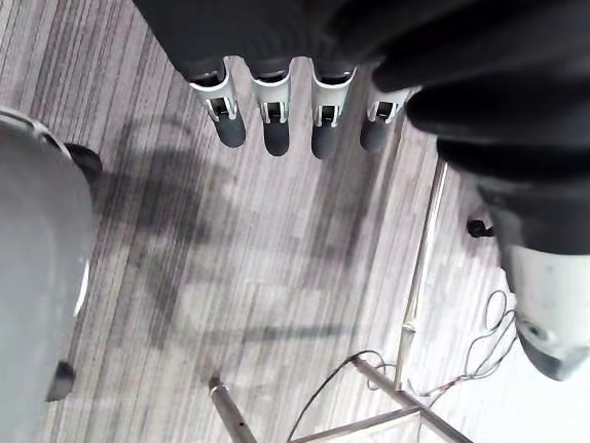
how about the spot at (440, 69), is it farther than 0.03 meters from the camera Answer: yes
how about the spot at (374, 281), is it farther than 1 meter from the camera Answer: no
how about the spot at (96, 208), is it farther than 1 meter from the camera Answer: no
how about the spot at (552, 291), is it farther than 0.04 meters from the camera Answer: yes
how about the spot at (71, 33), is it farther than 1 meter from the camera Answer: no
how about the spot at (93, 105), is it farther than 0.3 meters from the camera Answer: yes
